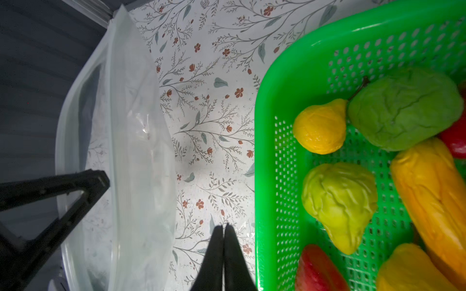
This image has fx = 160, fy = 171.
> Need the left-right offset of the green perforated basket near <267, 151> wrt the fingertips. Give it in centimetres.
Maybe 4.3 cm to the right.
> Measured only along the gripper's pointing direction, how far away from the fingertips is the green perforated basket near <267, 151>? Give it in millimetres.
Around 75 mm to go.
